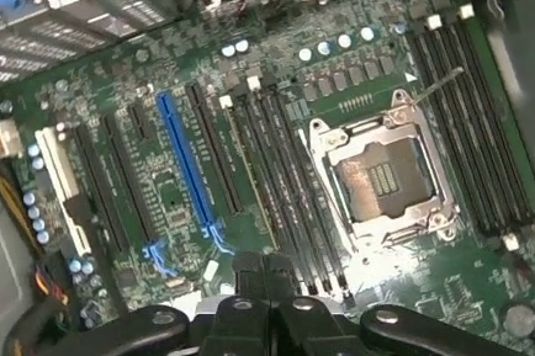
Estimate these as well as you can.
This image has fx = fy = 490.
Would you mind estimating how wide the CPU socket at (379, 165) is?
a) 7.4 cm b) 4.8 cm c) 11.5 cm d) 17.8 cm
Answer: a)
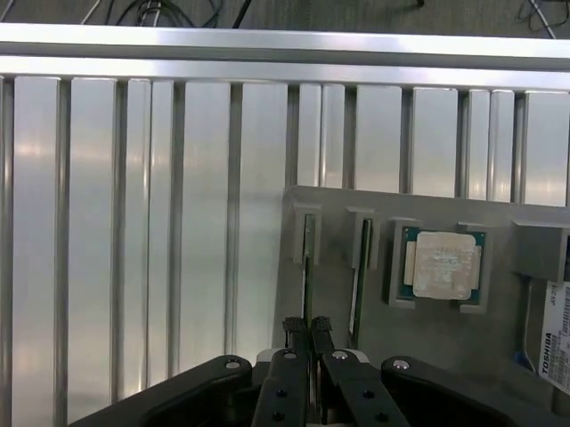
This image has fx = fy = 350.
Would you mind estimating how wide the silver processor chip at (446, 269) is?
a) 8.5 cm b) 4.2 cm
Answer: b)
